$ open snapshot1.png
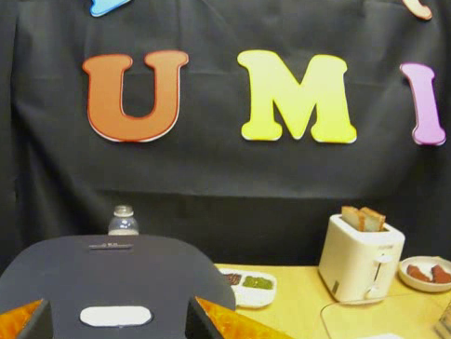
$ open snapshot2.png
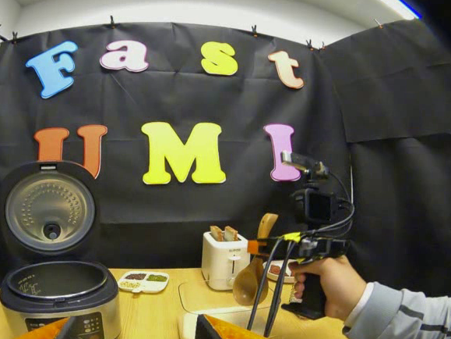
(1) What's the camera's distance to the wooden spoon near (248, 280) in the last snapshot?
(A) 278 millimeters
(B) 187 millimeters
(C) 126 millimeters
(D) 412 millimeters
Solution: D
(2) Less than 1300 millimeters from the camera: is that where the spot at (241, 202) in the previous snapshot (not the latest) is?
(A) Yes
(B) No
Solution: A
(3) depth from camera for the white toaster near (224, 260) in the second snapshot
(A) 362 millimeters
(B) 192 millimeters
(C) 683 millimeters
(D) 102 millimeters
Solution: C
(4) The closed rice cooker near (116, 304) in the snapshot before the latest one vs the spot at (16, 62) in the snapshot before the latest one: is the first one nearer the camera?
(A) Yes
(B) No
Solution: A
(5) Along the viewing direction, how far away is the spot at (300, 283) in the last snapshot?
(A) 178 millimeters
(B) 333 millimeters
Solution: B
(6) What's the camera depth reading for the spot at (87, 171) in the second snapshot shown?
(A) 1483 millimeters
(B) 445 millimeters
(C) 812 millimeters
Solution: B
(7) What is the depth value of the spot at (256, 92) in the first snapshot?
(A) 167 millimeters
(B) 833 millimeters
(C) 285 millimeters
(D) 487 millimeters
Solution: B
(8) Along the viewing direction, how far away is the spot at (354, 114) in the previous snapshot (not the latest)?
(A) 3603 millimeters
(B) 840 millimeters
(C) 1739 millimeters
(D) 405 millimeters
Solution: B
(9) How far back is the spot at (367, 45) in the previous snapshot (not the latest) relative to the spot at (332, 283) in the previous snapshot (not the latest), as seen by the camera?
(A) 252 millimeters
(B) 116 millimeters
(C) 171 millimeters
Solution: A
